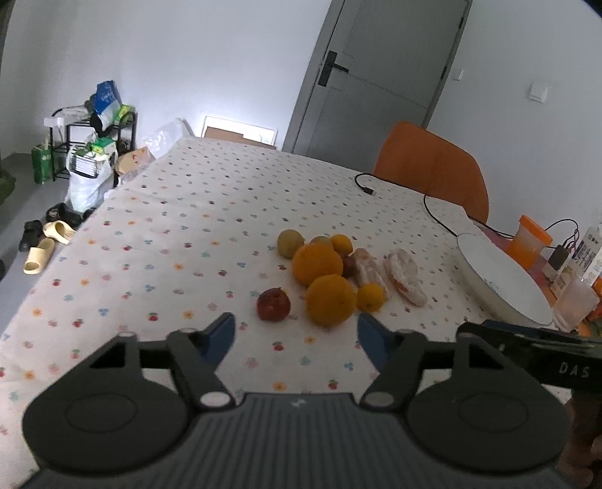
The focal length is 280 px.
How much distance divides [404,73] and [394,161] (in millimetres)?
1176

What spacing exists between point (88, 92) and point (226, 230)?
1944 millimetres

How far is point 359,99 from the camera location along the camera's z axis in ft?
4.97

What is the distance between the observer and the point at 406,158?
0.75m

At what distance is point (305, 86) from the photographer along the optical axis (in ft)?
4.76

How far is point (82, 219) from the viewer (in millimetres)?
1195

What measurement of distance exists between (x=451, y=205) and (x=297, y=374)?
65.0 cm

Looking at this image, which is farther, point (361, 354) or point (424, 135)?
point (424, 135)

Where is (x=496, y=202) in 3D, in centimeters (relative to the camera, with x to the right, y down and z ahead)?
(90.8, -23.1, 105.0)

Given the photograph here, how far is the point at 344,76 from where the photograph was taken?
1.43 metres

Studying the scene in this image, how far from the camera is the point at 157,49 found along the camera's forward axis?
3.907 feet

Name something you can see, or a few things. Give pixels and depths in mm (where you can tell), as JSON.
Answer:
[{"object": "flower-dotted white tablecloth", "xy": [181, 233], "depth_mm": 249}, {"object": "black cable", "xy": [429, 212]}]

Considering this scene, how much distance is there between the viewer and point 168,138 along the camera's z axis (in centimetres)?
133.8

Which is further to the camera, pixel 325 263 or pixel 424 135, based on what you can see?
pixel 424 135

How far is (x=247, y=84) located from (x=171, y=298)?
1.62 meters

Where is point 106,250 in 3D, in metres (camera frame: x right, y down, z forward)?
(-0.165, -0.002, 0.198)

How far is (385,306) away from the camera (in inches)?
10.00

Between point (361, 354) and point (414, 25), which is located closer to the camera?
point (361, 354)
